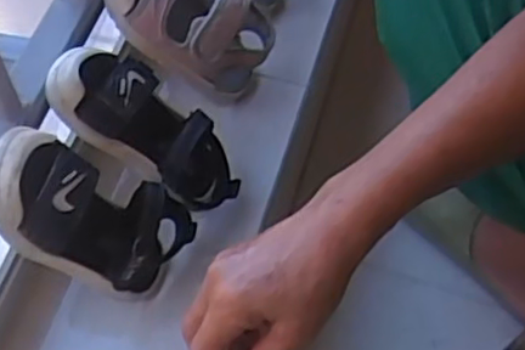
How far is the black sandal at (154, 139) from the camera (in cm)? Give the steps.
Edges: (53, 63), (240, 184)
Real span ≈ 17.7 cm
Span in pixels = √((240 − 53)² + (184 − 63)²) = 223 px
Focal length ≈ 750 px
Distance from the camera = focal length × real span ÷ span in pixels = 750 × 17.7 ÷ 223 = 59.5 cm
